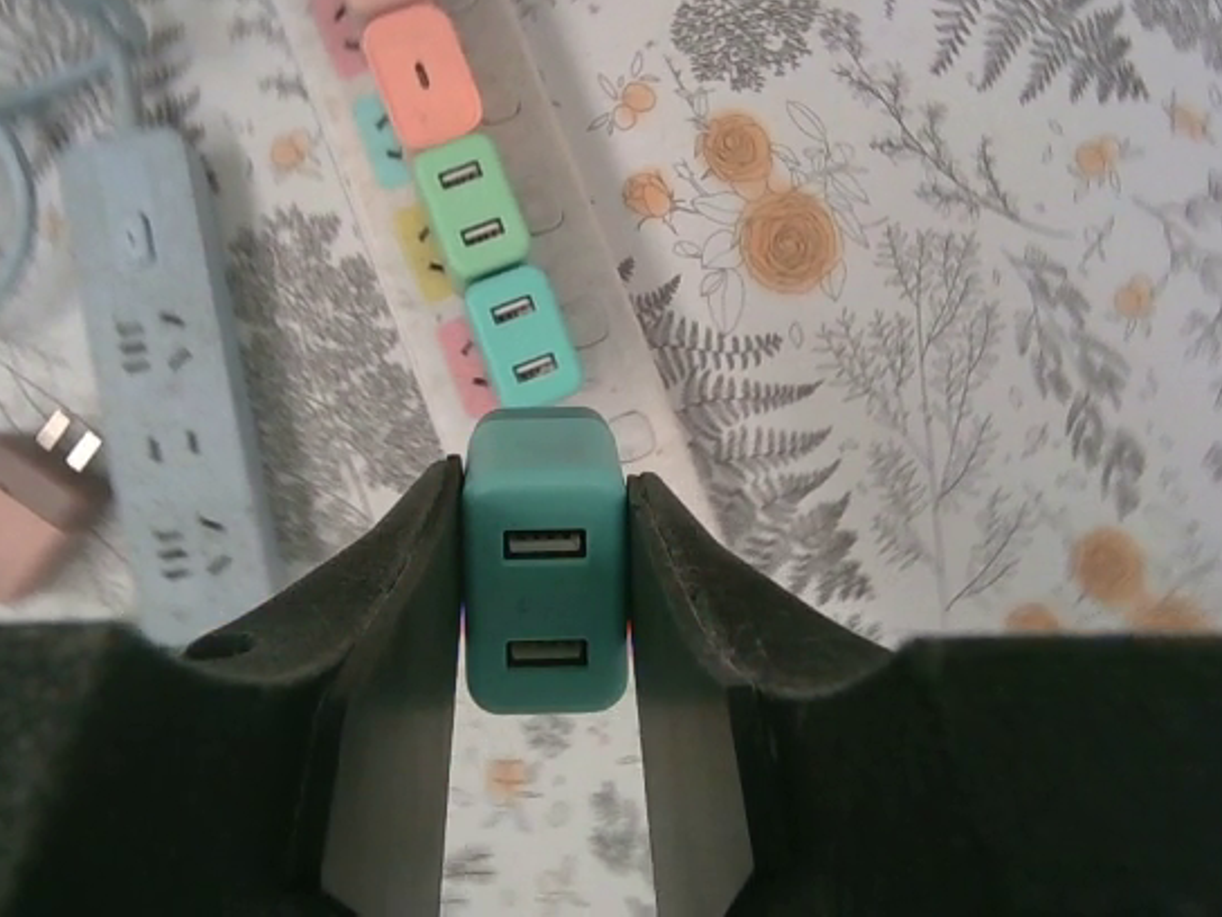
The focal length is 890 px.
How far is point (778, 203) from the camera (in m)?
0.34
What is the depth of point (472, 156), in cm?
25.8
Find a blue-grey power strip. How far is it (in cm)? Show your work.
Location: (178, 423)
Edges: (101, 399), (242, 373)
Size in pixels = sqrt((242 - 101)^2 + (399 - 373)^2) = 143 px
Actual size ≈ 4.6 cm
Distance from the camera = focal length * actual size / size in pixels = 890 * 4.6 / 143 = 28.6 cm
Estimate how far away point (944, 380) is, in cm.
34.1
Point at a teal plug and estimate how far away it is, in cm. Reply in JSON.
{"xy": [546, 558], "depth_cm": 13.5}
